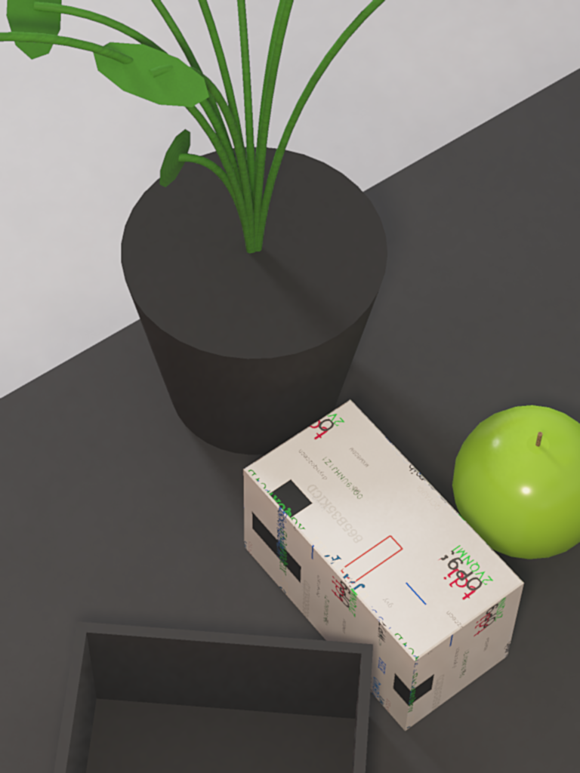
### Tell me the distance from the viewpoint to the point at (114, 272). (in millimetres)
2057mm.

### How far back from the lens is the box at (380, 561)? (in millimetres)
984mm.

### Q: distance between the point at (230, 248) and the box at (380, 561)? (in millimetres)
177mm.

### Next, the distance between the point at (114, 272) and the point at (187, 324). (in millimetres)
1059mm.

### is the point at (171, 756) closer than 1800mm to the camera
Yes.

### distance camera the point at (491, 439)
(in millimetres)
1037mm.

### If you stretched a string from the point at (470, 490) straight to the point at (343, 569), how long would it be? (in millimetres)
93mm.

